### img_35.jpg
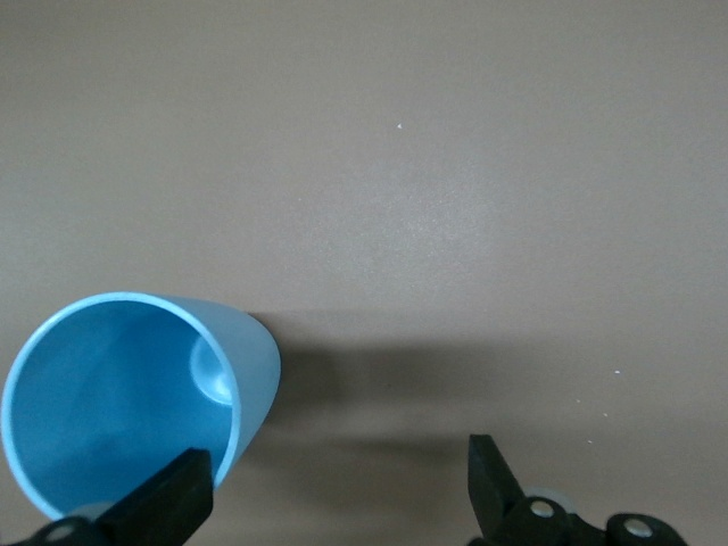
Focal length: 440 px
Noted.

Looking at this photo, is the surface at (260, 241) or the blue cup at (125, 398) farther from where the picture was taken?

surface at (260, 241)

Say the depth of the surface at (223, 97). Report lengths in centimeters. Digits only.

23.6

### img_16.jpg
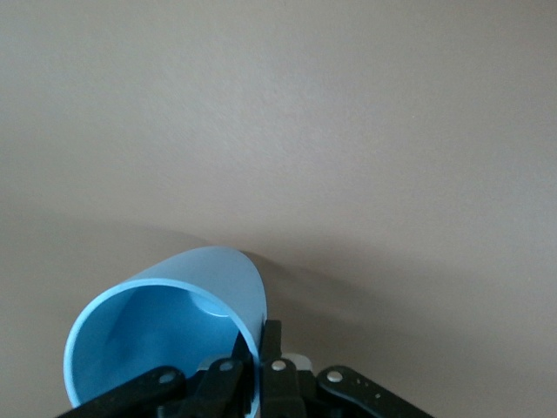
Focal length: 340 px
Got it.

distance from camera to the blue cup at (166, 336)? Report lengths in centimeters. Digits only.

18.1

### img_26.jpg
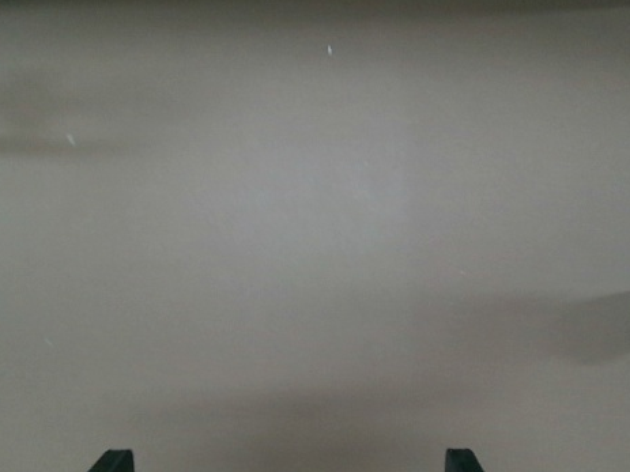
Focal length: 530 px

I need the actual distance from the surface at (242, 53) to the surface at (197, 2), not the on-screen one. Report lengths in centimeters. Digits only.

8.2

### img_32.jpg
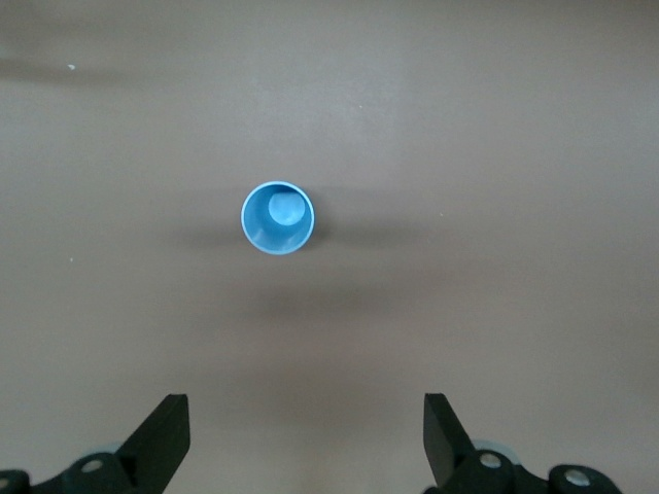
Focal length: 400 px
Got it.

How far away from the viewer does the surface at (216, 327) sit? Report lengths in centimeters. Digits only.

56.6

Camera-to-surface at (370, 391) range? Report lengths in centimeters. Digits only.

59.8

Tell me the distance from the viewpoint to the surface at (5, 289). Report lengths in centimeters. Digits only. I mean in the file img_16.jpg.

26.2

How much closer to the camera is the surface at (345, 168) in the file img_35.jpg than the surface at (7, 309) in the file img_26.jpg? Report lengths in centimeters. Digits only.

40.1

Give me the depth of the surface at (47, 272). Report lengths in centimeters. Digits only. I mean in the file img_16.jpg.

25.9

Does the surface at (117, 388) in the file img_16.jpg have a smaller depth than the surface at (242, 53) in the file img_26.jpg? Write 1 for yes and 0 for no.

1

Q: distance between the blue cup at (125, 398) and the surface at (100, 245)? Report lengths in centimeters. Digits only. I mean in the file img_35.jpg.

9.5

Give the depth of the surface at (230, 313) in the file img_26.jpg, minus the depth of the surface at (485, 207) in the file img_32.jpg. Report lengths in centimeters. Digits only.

10.3

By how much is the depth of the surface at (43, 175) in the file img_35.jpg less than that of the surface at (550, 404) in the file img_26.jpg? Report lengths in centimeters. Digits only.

38.2

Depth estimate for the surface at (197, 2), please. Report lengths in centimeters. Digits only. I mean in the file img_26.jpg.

64.1

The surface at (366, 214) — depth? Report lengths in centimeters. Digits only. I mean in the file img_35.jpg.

23.2

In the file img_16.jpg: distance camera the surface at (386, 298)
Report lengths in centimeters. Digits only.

25.3

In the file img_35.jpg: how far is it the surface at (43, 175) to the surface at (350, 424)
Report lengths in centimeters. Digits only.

21.9

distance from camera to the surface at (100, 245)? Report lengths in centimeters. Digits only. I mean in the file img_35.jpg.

24.2

